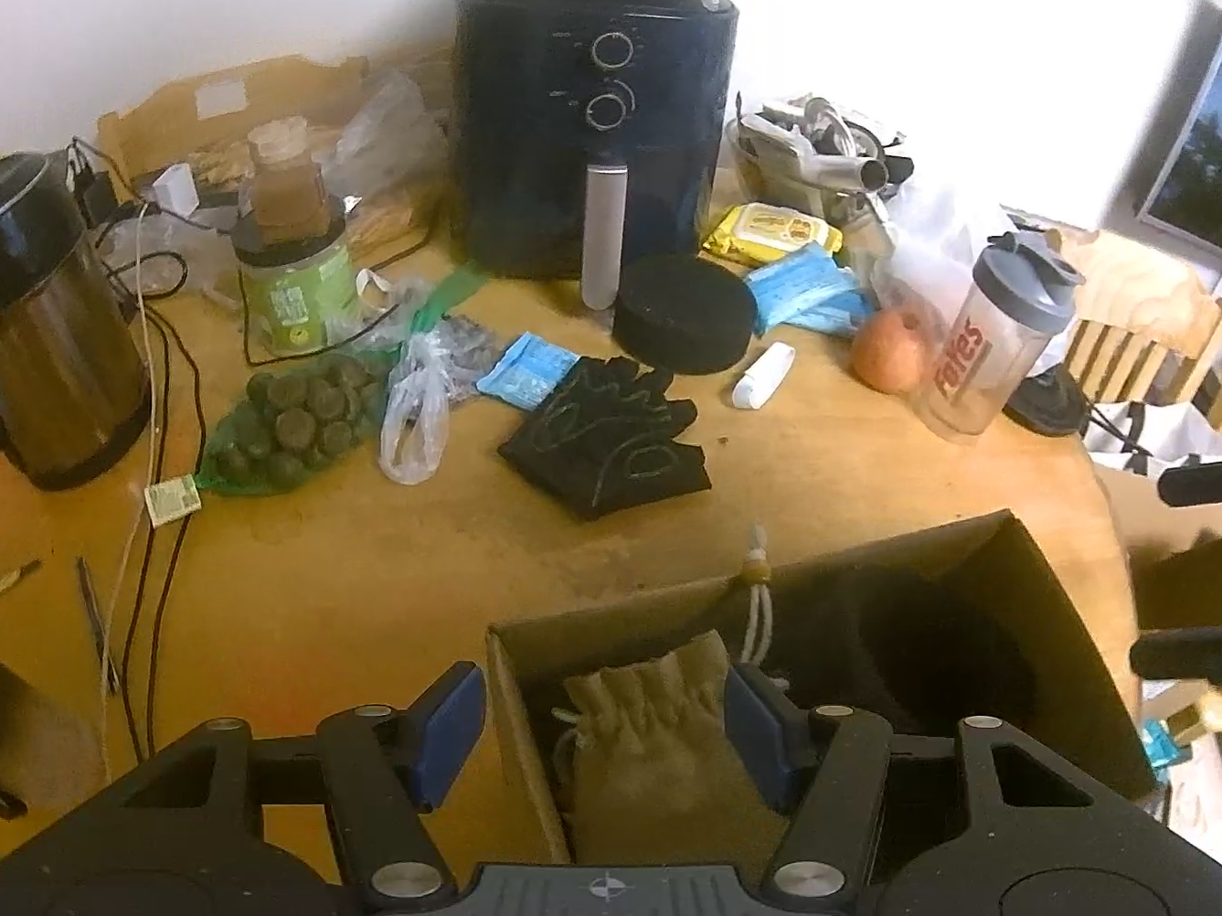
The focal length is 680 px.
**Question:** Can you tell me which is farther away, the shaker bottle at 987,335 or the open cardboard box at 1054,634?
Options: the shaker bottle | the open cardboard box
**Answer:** the shaker bottle

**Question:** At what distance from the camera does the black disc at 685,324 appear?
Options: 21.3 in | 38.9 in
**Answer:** 21.3 in

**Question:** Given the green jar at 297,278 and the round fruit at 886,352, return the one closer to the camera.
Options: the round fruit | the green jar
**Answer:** the green jar

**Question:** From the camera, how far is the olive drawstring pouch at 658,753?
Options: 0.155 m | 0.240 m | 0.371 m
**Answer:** 0.240 m

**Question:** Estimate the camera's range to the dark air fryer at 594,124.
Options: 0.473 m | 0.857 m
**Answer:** 0.473 m

